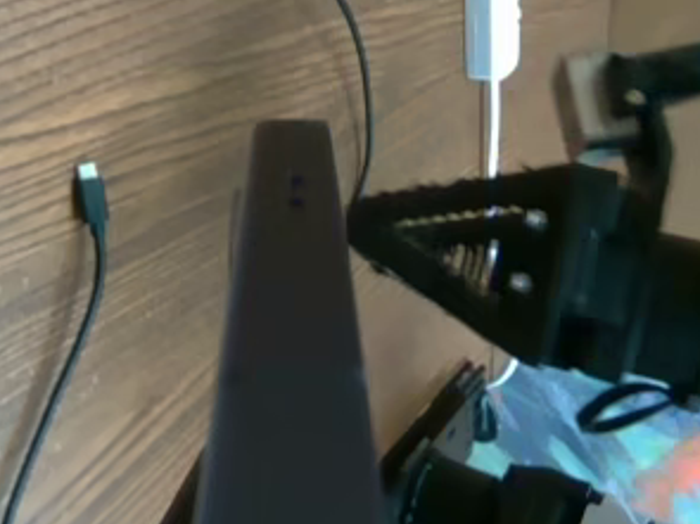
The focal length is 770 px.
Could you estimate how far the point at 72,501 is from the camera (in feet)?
1.237

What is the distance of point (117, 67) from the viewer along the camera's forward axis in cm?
34.2

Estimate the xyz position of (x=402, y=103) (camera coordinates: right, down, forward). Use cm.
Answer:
(3.8, -11.8, 56.9)

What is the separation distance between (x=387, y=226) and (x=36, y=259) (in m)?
0.160

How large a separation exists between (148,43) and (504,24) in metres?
0.368

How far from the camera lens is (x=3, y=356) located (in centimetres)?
32.5

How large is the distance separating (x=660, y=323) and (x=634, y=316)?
2.0cm

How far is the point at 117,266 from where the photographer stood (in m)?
0.368

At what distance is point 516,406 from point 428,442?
60.4 centimetres

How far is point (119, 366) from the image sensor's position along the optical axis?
0.384 meters

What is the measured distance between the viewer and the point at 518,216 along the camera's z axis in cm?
26.2

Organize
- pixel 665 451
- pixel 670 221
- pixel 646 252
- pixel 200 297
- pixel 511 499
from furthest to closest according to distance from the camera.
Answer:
pixel 665 451 > pixel 670 221 > pixel 511 499 > pixel 200 297 > pixel 646 252

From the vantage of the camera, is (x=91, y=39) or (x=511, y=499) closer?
(x=91, y=39)

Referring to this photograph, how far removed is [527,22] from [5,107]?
0.558m

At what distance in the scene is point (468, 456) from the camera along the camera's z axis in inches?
30.46

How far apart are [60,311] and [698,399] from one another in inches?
10.41

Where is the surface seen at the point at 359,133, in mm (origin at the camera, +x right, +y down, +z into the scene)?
(6, -88, 527)

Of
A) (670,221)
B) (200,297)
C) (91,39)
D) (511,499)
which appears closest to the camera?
(91,39)

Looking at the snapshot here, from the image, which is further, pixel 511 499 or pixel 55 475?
pixel 511 499

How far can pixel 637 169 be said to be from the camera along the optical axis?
30.1cm

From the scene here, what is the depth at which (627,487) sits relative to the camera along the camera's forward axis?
3.932 ft

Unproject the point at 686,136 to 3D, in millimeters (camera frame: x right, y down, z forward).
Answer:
(406, -153, 952)
